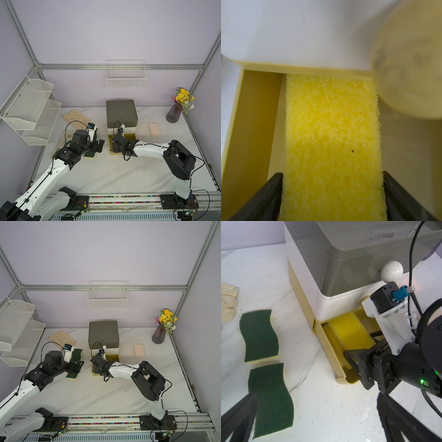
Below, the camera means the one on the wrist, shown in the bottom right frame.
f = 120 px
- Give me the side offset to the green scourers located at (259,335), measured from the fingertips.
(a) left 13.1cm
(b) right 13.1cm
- a
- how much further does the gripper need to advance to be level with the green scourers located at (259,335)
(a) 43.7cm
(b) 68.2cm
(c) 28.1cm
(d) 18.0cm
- d
